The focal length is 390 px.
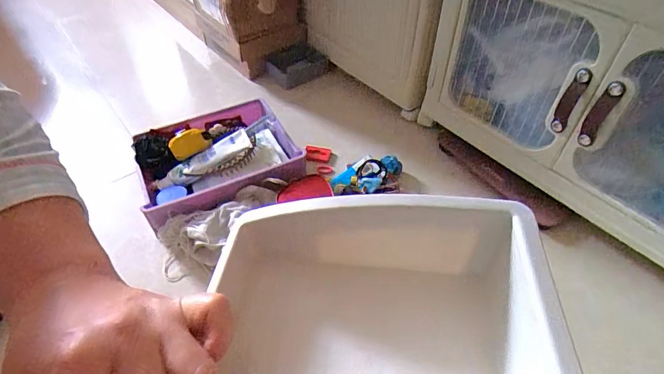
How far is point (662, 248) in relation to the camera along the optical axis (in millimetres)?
518

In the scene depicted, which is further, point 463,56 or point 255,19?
point 255,19

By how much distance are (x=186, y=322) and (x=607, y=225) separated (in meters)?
0.606

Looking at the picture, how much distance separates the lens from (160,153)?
64.2 centimetres

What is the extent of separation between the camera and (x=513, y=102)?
573mm

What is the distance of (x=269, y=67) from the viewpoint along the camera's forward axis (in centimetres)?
91.5

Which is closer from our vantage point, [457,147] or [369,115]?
[457,147]

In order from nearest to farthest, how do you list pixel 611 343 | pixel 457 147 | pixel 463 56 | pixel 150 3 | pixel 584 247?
pixel 611 343, pixel 584 247, pixel 463 56, pixel 457 147, pixel 150 3

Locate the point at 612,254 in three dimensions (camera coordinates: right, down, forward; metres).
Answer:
(0.404, 0.098, 0.556)

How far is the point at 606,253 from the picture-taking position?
1.829ft

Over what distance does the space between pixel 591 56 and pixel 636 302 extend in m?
0.322

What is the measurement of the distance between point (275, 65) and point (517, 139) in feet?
1.832

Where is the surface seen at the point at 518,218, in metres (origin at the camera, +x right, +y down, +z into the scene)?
(0.111, 0.019, 0.230)

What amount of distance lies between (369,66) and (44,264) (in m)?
0.775

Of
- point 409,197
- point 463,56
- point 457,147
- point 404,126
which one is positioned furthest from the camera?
point 404,126

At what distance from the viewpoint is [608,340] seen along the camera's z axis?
47.6 cm

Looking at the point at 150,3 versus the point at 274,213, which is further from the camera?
the point at 150,3

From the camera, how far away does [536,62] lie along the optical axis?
0.543m

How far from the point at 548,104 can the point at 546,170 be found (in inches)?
4.39

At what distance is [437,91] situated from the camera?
752 mm

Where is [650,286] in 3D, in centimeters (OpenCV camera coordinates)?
(42.9, 13.4, 52.0)

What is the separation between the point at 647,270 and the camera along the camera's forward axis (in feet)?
1.765

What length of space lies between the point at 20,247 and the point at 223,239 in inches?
12.97
